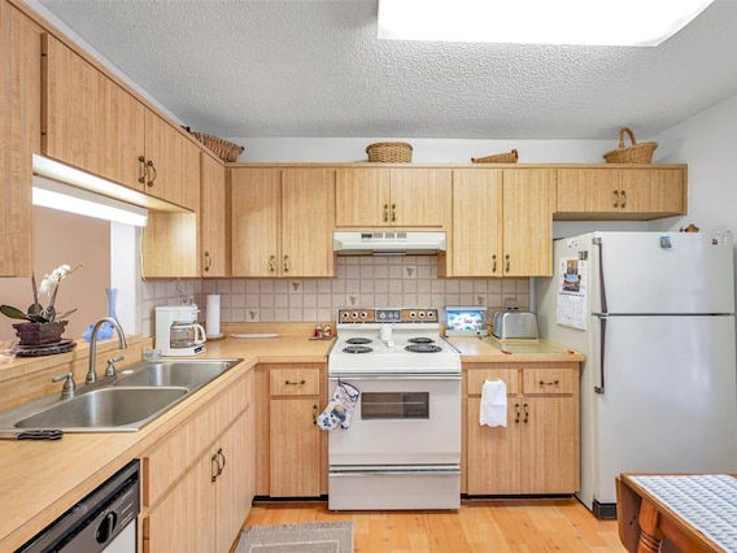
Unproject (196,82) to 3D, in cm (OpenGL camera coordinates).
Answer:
(-97, 109, -224)

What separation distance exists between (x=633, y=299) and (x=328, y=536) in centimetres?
218

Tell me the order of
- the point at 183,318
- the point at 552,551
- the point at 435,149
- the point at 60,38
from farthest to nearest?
the point at 435,149 → the point at 183,318 → the point at 552,551 → the point at 60,38

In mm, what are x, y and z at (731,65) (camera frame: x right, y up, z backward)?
(1896, 1102, -2027)

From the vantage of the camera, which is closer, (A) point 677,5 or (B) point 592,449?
(A) point 677,5

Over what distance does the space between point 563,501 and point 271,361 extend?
2.02 m

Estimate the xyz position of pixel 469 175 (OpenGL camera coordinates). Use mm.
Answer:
(714, 711, -2777)

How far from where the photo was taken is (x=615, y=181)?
2.76m

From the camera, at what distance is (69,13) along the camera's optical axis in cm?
169

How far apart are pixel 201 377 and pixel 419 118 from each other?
2.13 meters

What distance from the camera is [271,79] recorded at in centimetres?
220

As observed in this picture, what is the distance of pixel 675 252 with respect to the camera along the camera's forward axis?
2275 millimetres

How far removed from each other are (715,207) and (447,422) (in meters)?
2.21

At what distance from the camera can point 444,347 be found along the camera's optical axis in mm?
2654

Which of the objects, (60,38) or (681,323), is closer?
(60,38)

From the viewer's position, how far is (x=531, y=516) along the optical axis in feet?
7.62

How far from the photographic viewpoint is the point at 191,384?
6.87 feet

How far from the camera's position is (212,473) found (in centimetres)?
174

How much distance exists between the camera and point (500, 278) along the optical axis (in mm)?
3090

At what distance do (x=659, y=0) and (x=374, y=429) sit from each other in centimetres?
235

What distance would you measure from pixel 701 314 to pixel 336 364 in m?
2.16

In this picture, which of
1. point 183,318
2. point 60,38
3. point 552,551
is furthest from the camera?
point 183,318

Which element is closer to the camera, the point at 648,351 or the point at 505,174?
the point at 648,351
